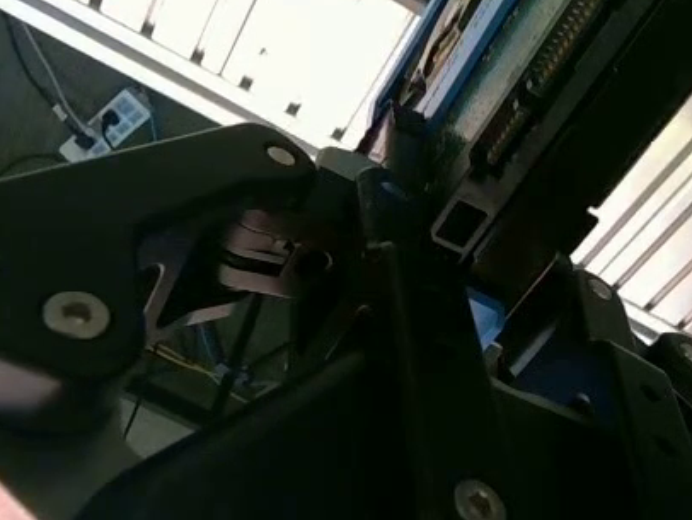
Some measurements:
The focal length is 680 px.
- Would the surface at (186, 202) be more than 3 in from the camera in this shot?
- yes
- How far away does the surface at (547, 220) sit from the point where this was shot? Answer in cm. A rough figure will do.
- 12 cm
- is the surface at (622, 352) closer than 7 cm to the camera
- no
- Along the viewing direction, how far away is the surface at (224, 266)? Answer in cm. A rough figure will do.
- 11 cm
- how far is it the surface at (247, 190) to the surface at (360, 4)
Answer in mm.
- 406 mm
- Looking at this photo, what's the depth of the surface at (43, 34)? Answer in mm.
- 1401 mm
